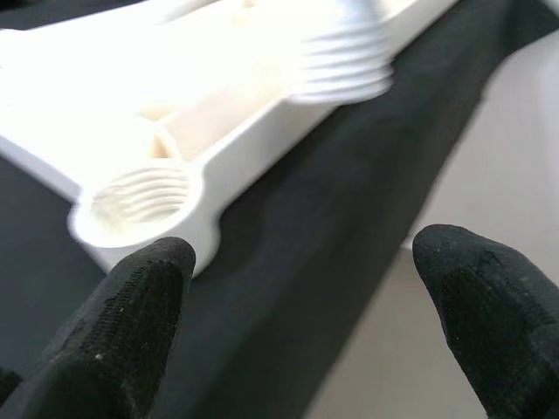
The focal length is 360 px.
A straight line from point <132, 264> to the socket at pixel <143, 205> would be 110 mm long.
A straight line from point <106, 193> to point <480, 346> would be 167 mm long.
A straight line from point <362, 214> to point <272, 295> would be 84 mm long.
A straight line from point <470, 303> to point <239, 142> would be 146 mm long.
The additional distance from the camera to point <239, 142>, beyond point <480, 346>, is 122 mm.
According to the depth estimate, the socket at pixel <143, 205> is 180 mm from the camera.
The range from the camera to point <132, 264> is 78 mm.
